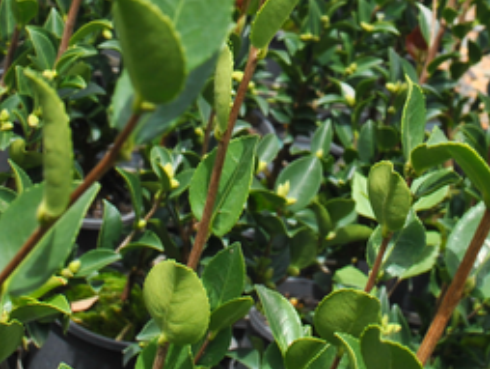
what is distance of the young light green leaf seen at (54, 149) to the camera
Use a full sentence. The young light green leaf seen at (54, 149) sits 479 millimeters from the camera.
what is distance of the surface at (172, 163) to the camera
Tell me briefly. The surface at (172, 163) sits 1131 millimeters from the camera.
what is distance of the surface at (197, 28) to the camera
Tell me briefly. The surface at (197, 28) sits 484 millimeters from the camera.
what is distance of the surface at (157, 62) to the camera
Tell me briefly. The surface at (157, 62) sits 465 millimeters from the camera.
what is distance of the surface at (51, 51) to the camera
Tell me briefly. The surface at (51, 51) sits 1092 millimeters from the camera.
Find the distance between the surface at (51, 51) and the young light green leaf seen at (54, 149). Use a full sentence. The distance separating the surface at (51, 51) and the young light green leaf seen at (54, 149) is roughly 632 millimeters.
